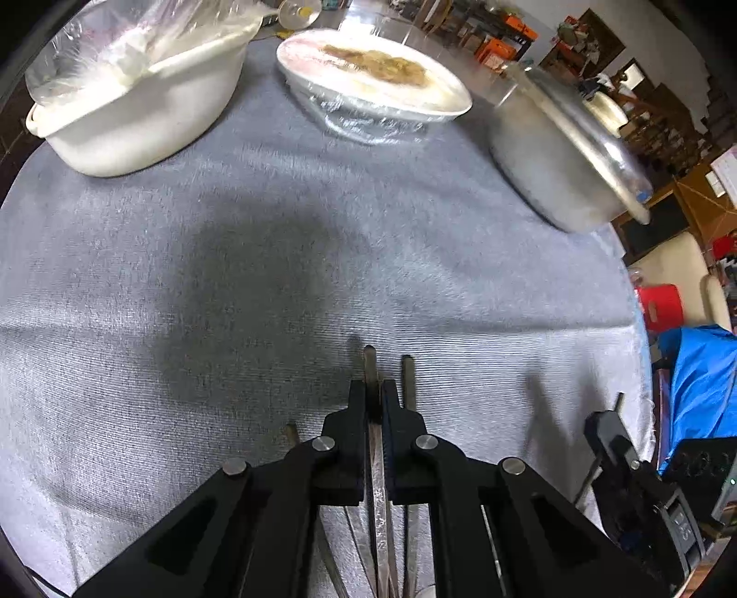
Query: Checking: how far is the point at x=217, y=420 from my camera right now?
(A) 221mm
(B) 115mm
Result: B
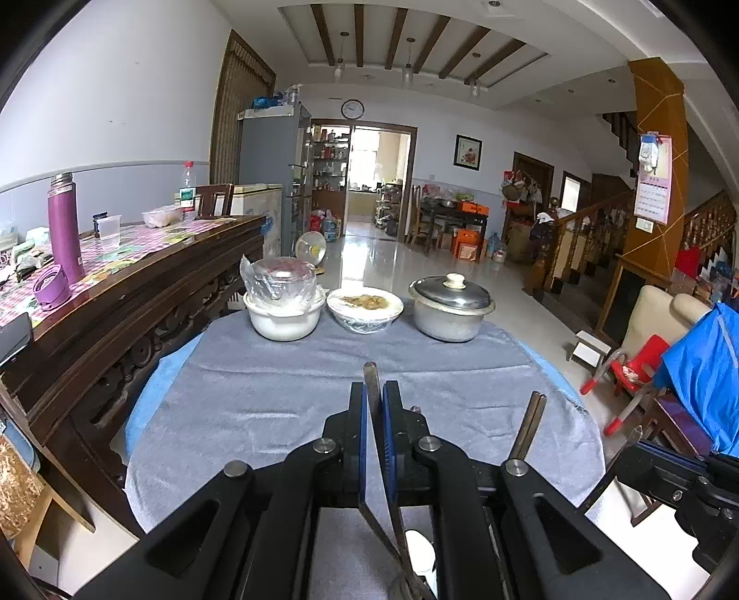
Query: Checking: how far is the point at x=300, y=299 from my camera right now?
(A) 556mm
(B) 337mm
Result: A
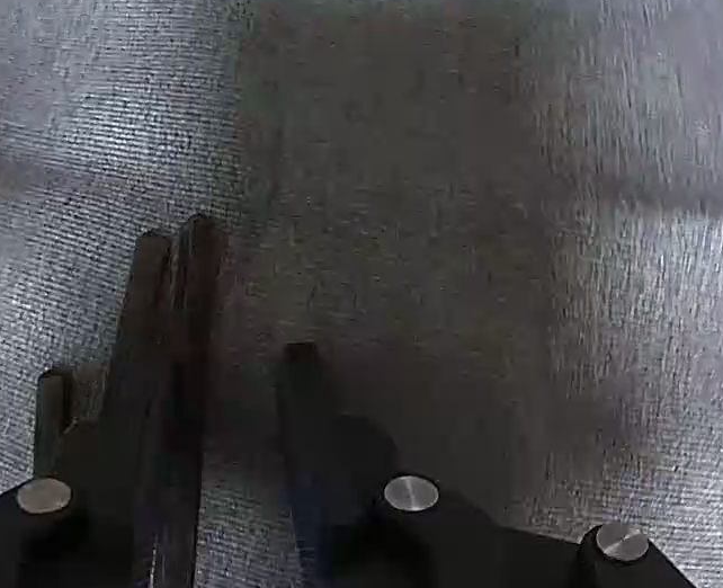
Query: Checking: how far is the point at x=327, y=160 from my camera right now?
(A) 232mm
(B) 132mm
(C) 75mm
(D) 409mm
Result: B
